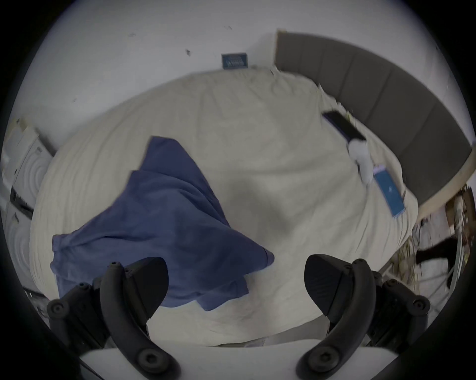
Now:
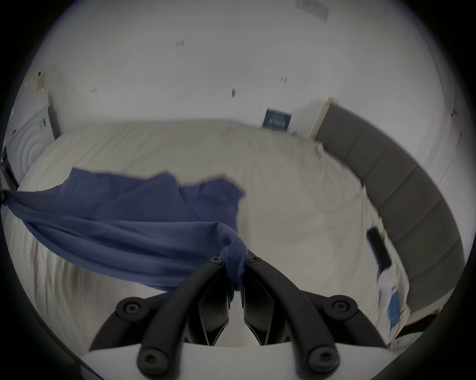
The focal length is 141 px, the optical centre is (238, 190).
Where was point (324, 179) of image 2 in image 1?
[273, 84]
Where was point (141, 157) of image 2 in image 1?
[126, 116]
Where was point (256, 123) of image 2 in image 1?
[217, 68]
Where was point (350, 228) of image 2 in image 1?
[299, 107]
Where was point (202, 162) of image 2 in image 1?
[167, 100]
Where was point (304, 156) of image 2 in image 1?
[256, 76]
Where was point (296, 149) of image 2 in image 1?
[250, 74]
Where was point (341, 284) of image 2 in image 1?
[289, 141]
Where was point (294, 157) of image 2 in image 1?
[245, 78]
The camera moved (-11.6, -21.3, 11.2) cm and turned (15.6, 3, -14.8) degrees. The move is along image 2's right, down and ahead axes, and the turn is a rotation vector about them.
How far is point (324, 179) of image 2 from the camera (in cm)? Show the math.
Match in image 1: (273, 84)
Lens distortion: too large to triangulate
Depth by eye: about 47.1 cm
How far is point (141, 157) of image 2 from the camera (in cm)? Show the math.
Match in image 1: (126, 116)
Lens distortion: too large to triangulate
Depth by eye: about 38.4 cm
